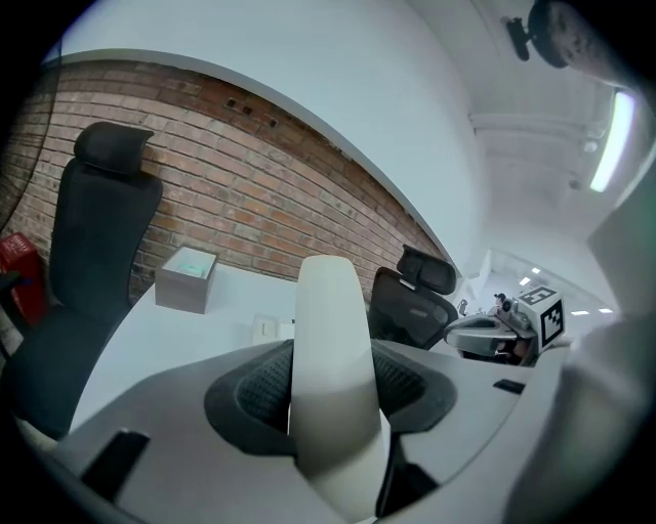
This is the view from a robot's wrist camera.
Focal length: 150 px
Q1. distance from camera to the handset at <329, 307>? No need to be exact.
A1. 11 centimetres

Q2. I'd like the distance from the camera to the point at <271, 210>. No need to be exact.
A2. 63 centimetres

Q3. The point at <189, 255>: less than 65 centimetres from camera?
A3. Yes

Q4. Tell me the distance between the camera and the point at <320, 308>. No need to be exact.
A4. 11 centimetres

